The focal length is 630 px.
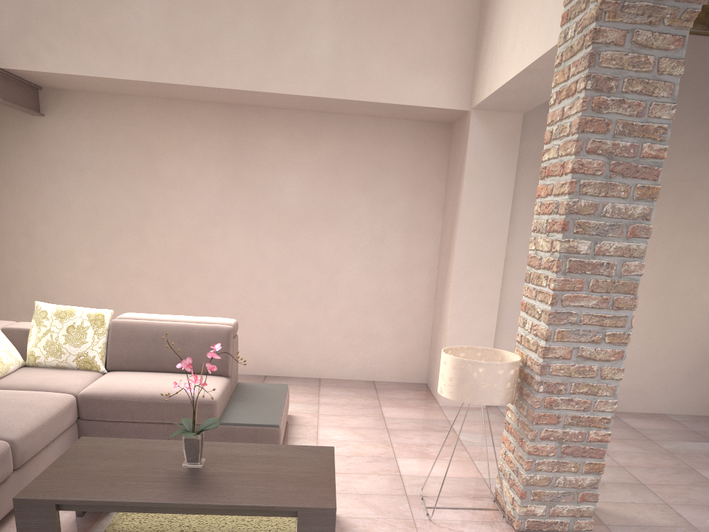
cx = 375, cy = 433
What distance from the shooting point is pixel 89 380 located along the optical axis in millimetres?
3824

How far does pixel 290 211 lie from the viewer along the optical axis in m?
5.38

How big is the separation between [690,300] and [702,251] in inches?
15.7

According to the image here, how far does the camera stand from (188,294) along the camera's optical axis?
5.54m

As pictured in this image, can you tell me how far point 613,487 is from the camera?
378 centimetres

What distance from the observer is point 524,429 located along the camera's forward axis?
305 centimetres

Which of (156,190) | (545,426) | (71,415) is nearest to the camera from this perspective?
(545,426)

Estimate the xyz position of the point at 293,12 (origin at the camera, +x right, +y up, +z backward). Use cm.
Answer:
(-57, 290, -433)

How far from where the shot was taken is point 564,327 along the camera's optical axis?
2.81m

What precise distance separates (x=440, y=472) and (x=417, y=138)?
3.09 metres

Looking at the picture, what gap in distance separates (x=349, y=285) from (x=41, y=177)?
8.75 ft

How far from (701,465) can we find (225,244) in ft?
13.6

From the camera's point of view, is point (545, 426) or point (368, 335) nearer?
point (545, 426)

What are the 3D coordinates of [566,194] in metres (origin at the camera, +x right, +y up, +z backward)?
(0.81, 1.01, -2.66)

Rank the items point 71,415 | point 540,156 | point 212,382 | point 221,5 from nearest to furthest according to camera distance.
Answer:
point 71,415
point 212,382
point 221,5
point 540,156

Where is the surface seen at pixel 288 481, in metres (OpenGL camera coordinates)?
(-0.37, -0.20, -2.65)

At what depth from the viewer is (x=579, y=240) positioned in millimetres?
2686

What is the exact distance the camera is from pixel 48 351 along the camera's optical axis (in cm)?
395

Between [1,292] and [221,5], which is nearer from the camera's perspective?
[221,5]

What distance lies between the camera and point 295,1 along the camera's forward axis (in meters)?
4.31

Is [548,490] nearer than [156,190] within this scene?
Yes

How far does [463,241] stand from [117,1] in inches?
113

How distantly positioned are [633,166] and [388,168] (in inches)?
122
